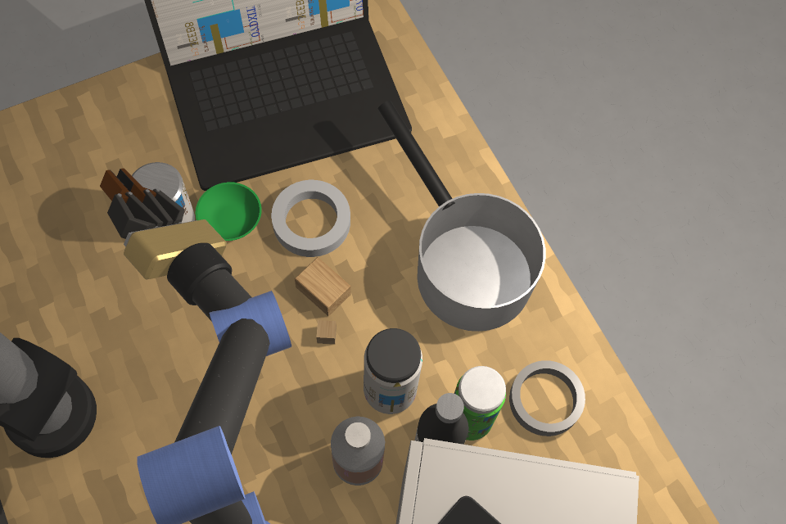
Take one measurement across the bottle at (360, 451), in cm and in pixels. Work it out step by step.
Actual size ≈ 6.3 cm
Opposite edges: (332, 451), (384, 451)
Size in the image = 384 - 332 = 52 px
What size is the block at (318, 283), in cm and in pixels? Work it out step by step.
Actual size ≈ 7.1 cm
Opposite edges: (303, 269), (341, 303)
Size in the image = sqrt((341 - 303)^2 + (303 - 269)^2) = 51 px
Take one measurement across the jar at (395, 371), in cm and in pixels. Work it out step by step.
Actual size ≈ 6.9 cm
Opposite edges: (363, 371), (420, 371)
Size in the image = 420 - 363 = 57 px
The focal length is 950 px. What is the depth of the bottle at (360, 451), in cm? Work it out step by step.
Depth = focal length * actual size / size in the image = 950 * 6.3 / 52 = 115.1 cm
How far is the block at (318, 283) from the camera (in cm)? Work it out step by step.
Depth = focal length * actual size / size in the image = 950 * 7.1 / 51 = 132.3 cm
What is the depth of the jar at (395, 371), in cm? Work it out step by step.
Depth = focal length * actual size / size in the image = 950 * 6.9 / 57 = 115.0 cm
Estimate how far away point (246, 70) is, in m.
1.48
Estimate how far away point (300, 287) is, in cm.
132.9
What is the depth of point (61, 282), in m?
1.34
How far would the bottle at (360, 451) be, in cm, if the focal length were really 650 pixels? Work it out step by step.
Depth = focal length * actual size / size in the image = 650 * 6.3 / 52 = 78.8 cm
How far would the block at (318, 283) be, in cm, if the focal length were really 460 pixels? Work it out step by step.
Depth = focal length * actual size / size in the image = 460 * 7.1 / 51 = 64.0 cm
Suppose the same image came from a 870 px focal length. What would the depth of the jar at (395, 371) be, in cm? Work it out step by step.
Depth = focal length * actual size / size in the image = 870 * 6.9 / 57 = 105.3 cm
